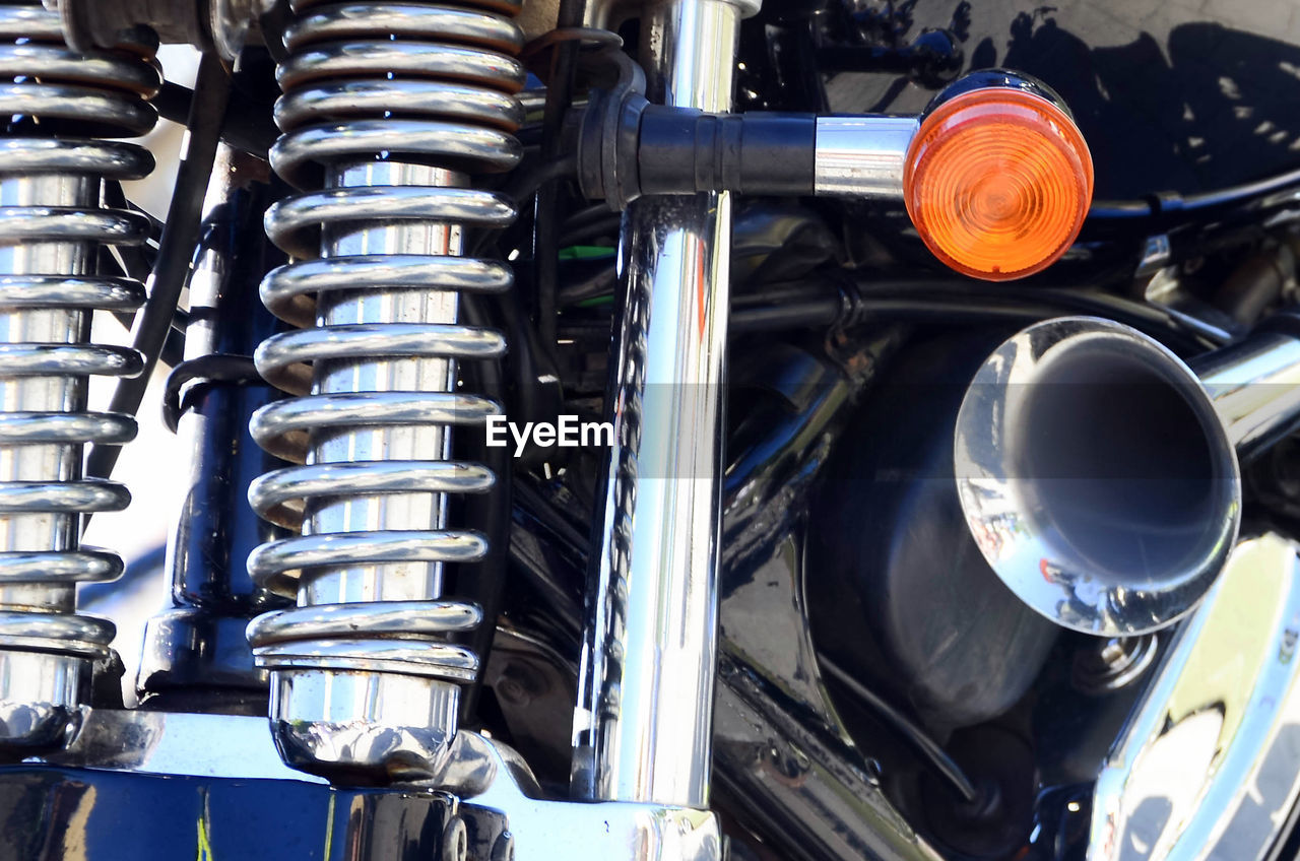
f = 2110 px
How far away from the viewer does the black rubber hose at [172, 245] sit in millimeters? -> 817
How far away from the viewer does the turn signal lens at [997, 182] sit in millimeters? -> 711
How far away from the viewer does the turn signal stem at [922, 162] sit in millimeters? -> 714
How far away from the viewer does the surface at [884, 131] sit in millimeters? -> 735
